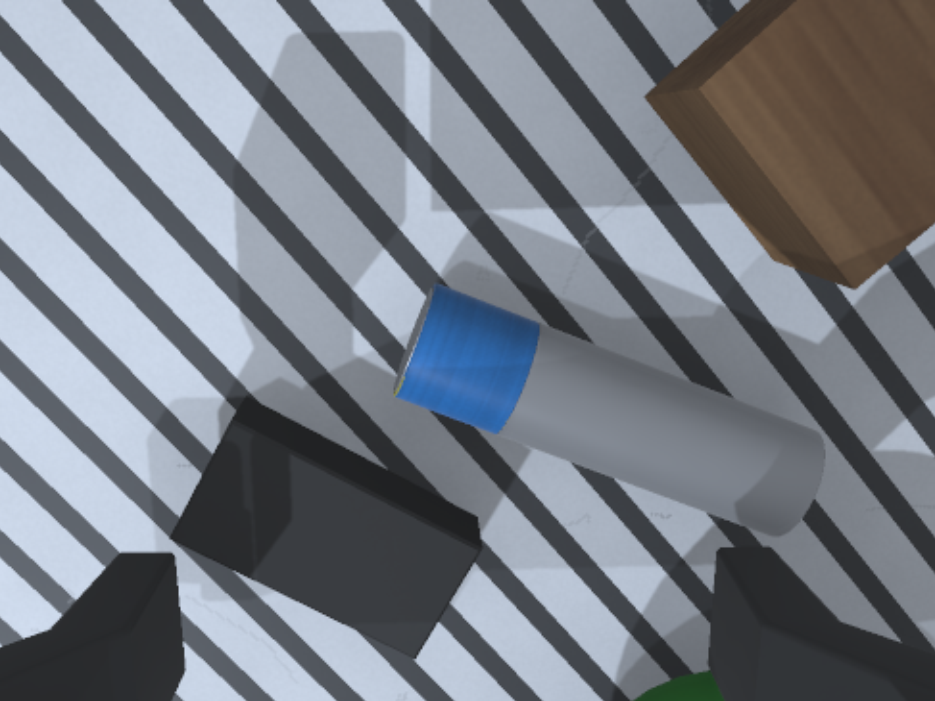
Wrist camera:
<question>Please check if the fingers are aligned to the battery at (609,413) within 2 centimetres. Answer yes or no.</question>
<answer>No</answer>
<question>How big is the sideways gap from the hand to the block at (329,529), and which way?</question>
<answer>1.8 centimetres left</answer>
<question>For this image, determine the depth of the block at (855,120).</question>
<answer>13.3 centimetres</answer>
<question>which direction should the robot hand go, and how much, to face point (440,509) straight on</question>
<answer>0.1 centimetres left, then 1.0 centimetres up</answer>
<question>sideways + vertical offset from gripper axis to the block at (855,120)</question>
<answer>5.1 centimetres right, then 7.0 centimetres up</answer>
